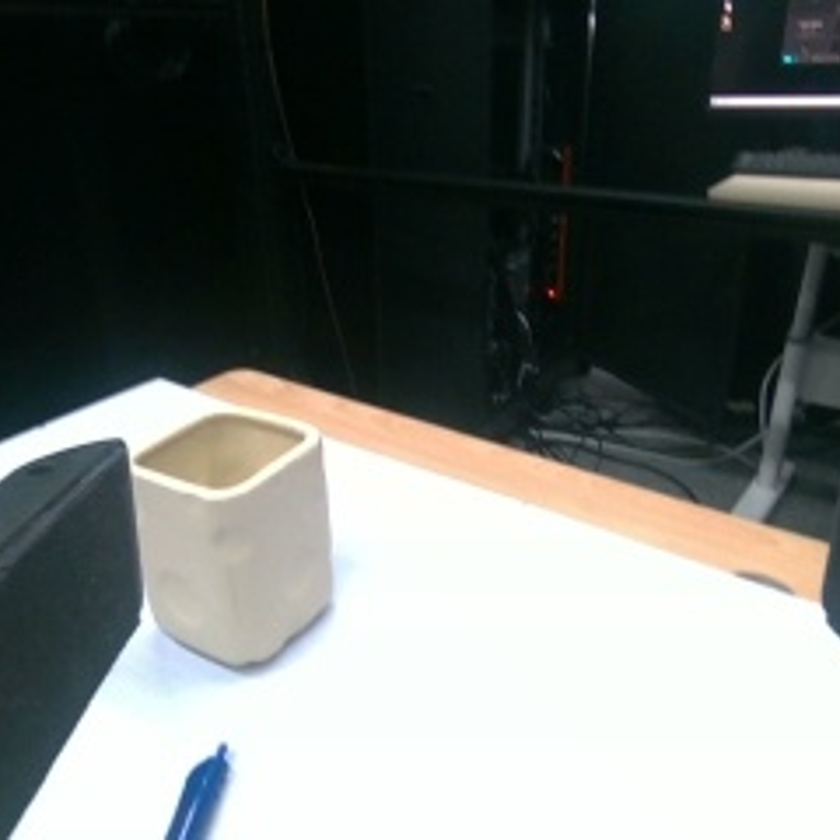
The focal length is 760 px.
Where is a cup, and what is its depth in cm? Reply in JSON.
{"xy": [257, 586], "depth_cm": 36.6}
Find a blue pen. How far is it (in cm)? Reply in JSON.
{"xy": [208, 778], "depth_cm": 32.2}
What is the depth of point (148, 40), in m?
1.257
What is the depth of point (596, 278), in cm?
217.6
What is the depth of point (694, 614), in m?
0.421
